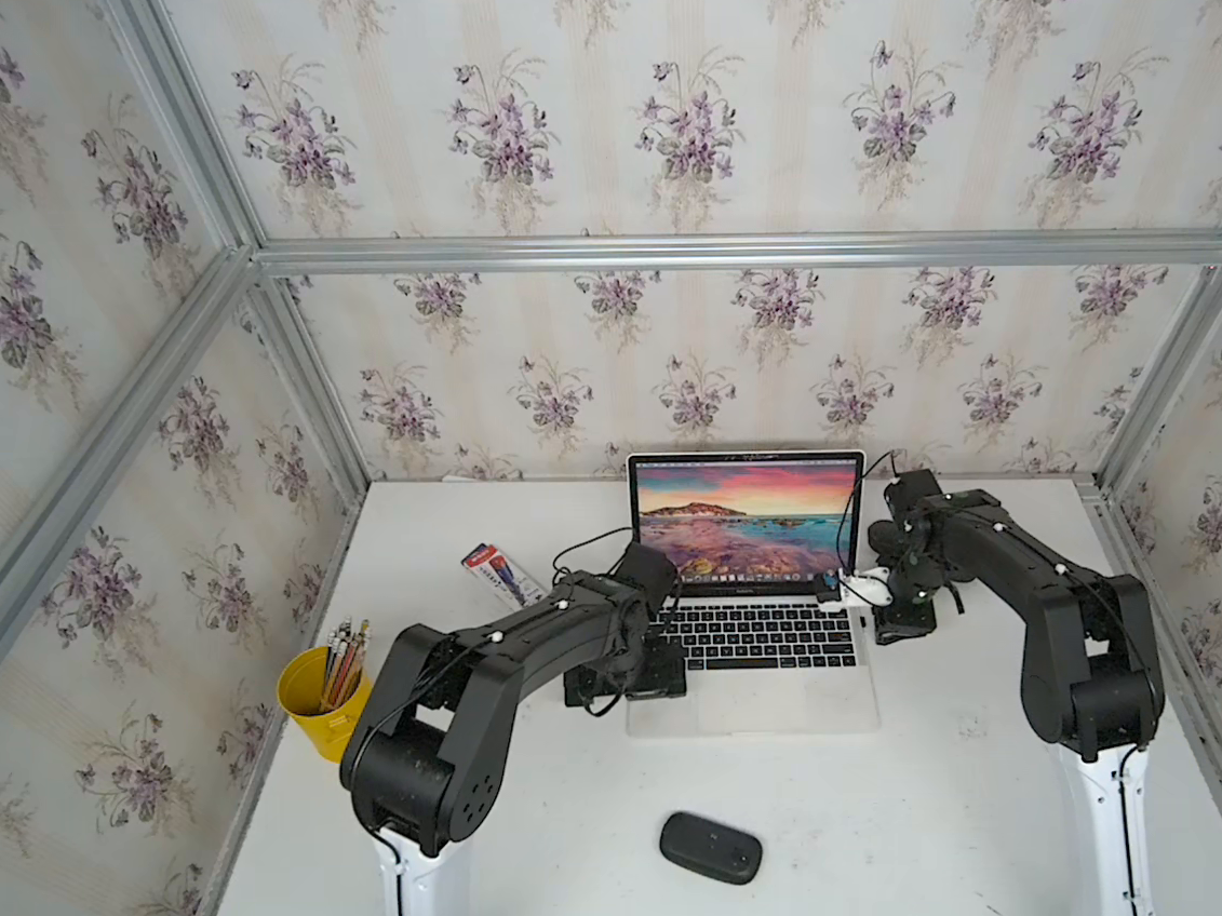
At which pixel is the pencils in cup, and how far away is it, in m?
(346, 656), 0.840 m
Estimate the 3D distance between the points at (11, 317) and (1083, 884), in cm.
100.7
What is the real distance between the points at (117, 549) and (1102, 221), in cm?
115.4
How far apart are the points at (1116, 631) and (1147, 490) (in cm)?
67.9
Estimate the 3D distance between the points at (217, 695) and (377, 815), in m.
0.54
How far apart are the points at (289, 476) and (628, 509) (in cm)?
48.1
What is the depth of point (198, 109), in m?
0.83
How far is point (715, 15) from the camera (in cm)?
81.1
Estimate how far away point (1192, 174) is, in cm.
92.8
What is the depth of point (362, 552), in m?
1.15
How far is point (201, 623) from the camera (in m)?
0.90
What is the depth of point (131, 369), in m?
0.78
